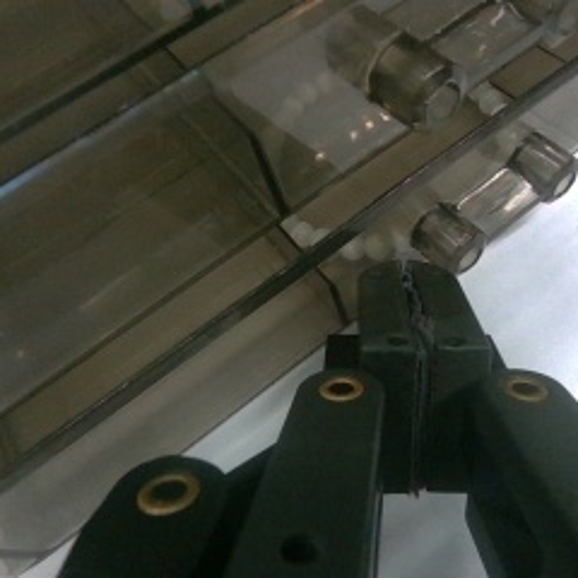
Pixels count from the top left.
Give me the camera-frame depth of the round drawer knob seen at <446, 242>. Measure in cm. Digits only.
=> 8.9
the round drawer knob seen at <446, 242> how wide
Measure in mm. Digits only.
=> 12
